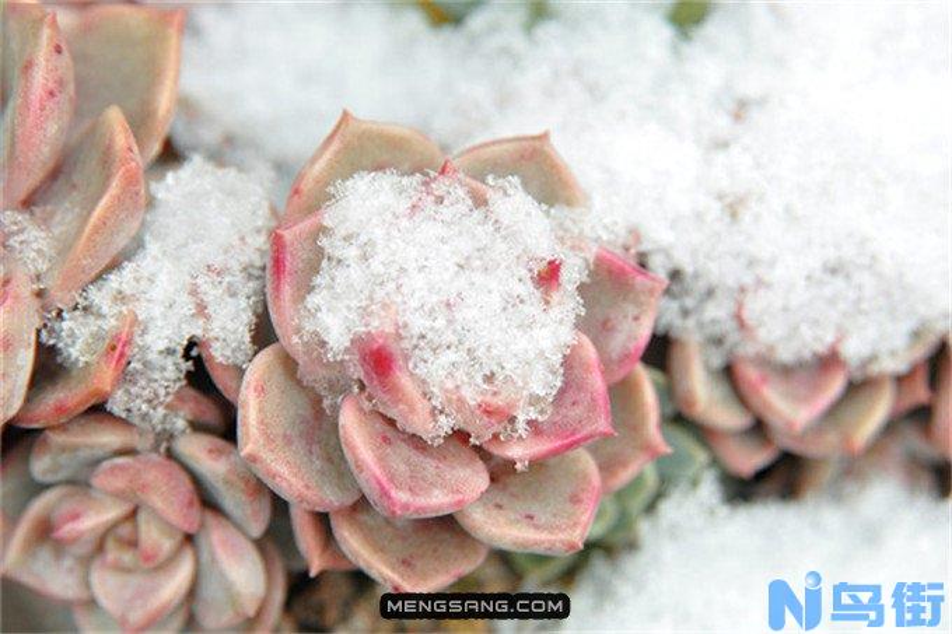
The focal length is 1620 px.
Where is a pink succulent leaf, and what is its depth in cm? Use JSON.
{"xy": [91, 206], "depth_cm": 18.4}
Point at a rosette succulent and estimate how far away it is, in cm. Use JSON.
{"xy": [444, 357], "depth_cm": 18.0}
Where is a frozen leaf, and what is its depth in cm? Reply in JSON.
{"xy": [291, 435], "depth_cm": 18.2}
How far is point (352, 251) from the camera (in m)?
0.182
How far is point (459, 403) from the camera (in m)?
0.179
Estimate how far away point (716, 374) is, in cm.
21.6
